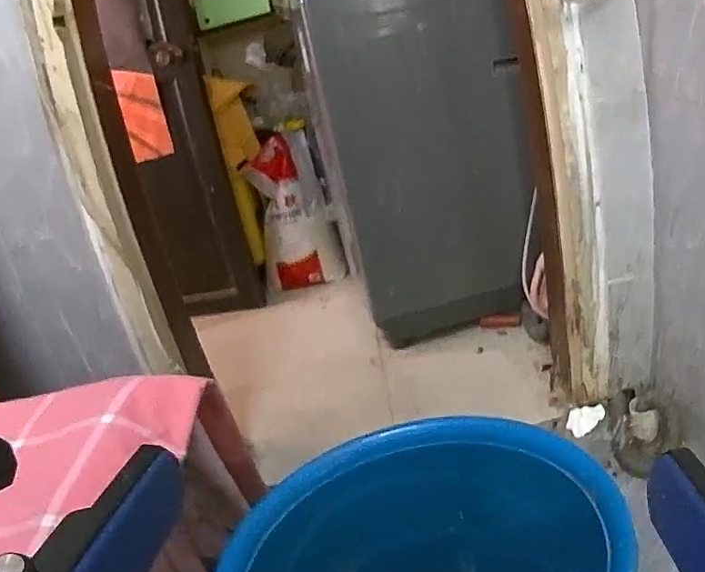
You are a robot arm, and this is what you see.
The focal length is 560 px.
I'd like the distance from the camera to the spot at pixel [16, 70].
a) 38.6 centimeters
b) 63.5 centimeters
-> b
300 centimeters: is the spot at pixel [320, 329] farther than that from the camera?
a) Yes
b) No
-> b
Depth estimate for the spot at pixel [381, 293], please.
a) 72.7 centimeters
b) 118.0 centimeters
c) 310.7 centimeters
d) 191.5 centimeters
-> b
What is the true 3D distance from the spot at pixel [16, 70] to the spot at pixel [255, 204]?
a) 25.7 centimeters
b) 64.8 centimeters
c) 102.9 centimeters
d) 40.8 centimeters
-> c
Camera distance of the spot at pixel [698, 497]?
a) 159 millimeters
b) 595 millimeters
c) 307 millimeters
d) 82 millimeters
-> d
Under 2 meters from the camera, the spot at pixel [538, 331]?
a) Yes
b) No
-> a
